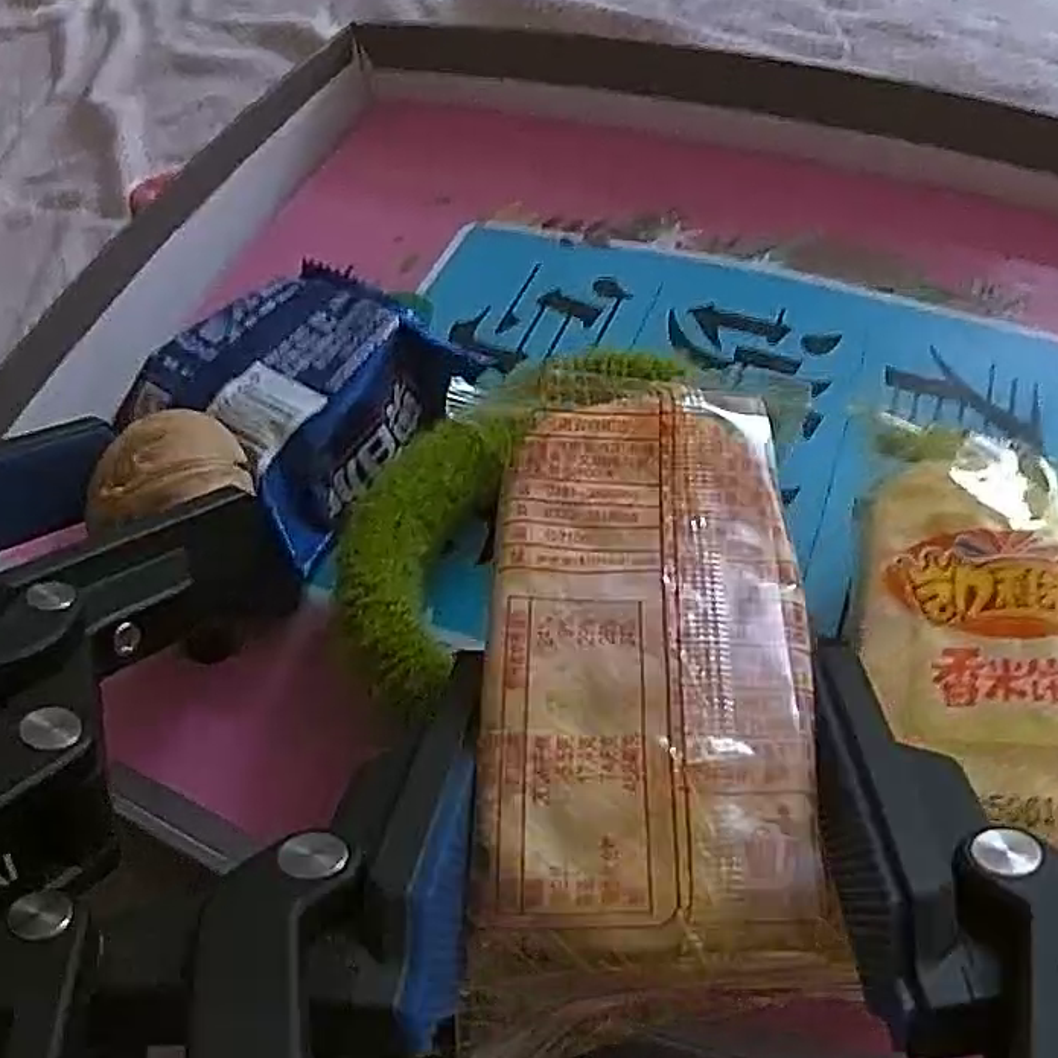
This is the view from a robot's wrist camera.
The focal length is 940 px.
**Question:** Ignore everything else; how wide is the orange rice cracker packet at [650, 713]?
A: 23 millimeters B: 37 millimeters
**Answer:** B

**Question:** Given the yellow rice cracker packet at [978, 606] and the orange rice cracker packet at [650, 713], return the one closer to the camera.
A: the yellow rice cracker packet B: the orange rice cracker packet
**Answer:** B

